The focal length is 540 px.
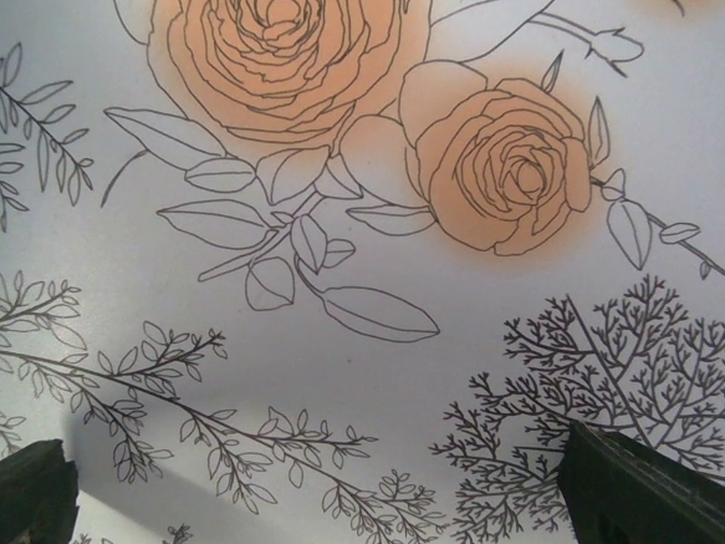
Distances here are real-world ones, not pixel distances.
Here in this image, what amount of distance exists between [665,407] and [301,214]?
0.235 feet

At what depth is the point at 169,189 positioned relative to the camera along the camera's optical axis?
8.4 cm

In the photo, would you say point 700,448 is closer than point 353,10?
No

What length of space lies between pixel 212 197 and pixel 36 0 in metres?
0.039

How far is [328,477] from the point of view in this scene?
0.098 metres

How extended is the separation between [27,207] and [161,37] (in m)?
0.035

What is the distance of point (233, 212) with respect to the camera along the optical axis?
0.280ft

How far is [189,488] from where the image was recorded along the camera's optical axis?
0.097 metres

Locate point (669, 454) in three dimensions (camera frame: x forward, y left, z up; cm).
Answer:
(9.9, -5.5, -3.3)

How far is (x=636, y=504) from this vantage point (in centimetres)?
8.2

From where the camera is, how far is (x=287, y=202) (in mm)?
85

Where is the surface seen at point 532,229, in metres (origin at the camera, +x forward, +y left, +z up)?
(0.088, -0.027, 0.007)

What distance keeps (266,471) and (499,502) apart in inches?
1.71

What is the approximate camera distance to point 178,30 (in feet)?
0.257

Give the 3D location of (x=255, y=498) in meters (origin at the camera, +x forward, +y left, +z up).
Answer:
(0.098, 0.020, -0.042)

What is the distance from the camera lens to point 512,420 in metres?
0.096

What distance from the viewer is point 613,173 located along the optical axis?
8.7 centimetres

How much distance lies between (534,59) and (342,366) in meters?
0.057

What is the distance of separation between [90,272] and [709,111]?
10.1 cm
